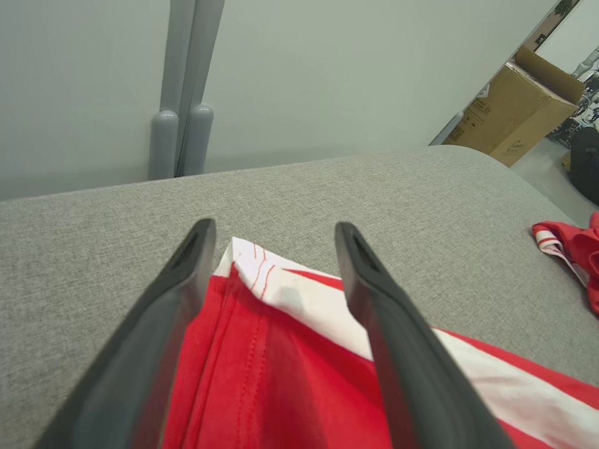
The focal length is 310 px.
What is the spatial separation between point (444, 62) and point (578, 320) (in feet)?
1.977

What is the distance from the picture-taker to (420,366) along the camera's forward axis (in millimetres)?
65

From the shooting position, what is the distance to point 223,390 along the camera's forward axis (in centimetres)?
10.8

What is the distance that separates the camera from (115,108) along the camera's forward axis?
34.2 centimetres

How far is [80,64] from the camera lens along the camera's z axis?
0.285 meters

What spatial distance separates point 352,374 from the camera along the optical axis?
5.19 inches

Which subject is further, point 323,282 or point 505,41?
point 505,41

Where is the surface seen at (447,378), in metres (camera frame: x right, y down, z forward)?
(0.029, 0.030, 0.063)

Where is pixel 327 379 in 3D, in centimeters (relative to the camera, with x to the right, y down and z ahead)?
(1.1, 6.3, 12.6)

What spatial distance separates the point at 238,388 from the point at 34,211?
4.74 inches

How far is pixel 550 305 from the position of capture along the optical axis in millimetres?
236

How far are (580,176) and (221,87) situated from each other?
197.9cm

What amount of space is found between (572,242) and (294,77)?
1.322ft

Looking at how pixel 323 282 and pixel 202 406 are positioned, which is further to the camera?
pixel 323 282

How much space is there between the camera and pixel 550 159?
1.840 metres

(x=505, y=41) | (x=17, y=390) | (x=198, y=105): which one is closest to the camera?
(x=17, y=390)

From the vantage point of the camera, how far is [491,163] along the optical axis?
413mm

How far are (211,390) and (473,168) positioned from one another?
1.212 ft

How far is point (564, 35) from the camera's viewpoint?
95.14 inches

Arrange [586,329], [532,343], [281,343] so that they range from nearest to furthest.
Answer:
[281,343], [532,343], [586,329]

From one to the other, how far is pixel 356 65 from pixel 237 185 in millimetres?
445

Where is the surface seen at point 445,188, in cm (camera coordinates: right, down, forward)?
(13.4, -3.4, 29.4)

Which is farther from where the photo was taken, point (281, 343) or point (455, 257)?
point (455, 257)
